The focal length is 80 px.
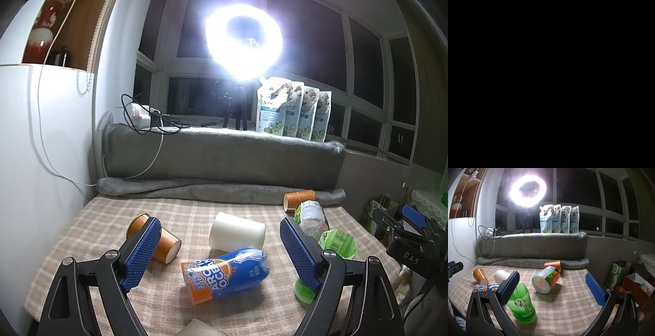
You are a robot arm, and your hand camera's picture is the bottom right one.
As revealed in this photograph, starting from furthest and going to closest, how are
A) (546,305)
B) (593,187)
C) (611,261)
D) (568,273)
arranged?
1. (593,187)
2. (611,261)
3. (568,273)
4. (546,305)

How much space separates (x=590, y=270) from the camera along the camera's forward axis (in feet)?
1.717

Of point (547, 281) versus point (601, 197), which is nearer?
point (547, 281)

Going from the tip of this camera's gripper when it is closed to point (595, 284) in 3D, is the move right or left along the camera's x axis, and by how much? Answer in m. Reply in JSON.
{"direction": "right", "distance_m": 0.050}

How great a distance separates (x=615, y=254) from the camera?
0.487m

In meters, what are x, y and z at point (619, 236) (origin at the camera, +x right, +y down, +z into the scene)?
(1.405, -0.273, 1.194)

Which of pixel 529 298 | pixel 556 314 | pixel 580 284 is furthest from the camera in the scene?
pixel 580 284

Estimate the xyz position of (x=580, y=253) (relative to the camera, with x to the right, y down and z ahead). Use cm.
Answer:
(18.3, 2.6, 48.4)

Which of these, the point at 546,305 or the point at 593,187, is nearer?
the point at 546,305

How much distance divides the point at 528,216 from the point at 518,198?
176mm

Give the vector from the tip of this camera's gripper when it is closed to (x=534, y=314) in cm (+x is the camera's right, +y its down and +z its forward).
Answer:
(-4.6, 13.0, 2.0)

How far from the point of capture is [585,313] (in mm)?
166

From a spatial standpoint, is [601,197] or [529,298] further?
[601,197]

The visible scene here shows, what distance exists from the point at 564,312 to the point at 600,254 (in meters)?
0.459

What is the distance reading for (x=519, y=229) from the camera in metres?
1.225

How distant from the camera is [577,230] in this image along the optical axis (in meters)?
0.558

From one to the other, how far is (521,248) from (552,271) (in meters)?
0.279

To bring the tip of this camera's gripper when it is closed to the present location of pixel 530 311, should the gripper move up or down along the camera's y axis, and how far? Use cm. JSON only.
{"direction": "down", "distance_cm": 10.7}

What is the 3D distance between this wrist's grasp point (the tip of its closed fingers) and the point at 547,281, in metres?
0.132

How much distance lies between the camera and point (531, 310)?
14.3 cm

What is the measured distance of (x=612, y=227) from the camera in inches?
45.49

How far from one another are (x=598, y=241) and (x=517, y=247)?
53.2cm

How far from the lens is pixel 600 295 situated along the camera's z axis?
63 mm

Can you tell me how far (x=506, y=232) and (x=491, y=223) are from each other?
1.450 feet

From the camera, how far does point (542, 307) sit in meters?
0.205

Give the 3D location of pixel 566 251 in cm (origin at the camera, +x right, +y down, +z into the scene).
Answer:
(8.7, 1.3, 48.0)

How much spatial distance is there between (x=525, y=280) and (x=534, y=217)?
3.510 ft
